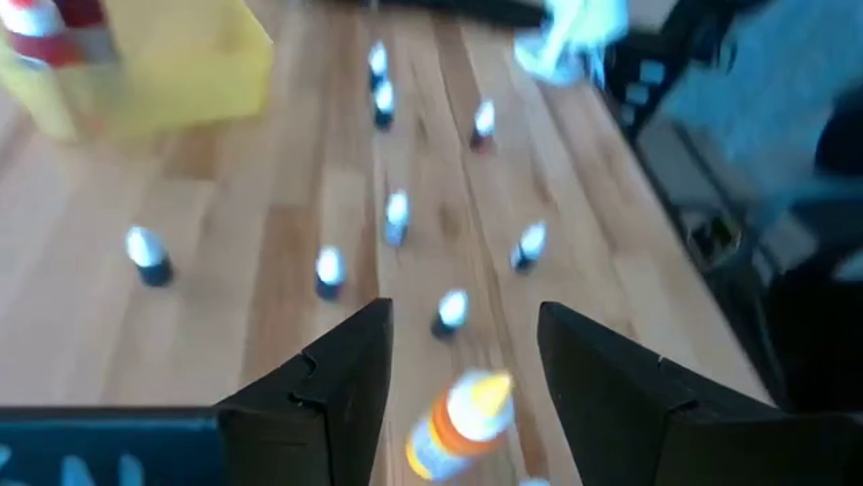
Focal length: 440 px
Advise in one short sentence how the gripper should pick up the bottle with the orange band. Close the fingers gently around the sides of its body, avoiding the pointed yellow tip.
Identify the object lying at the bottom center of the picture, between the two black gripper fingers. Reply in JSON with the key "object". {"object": "small bottle with a yellow tip"}
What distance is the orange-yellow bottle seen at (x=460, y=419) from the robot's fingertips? Looks like 4.1 inches.
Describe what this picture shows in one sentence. A blurry view past two black gripper fingers shows a wooden table with several small dark objects with pale, pointed tops scattered across it, a bottle with an orange band and yellow tip, and something yellow in the upper left.
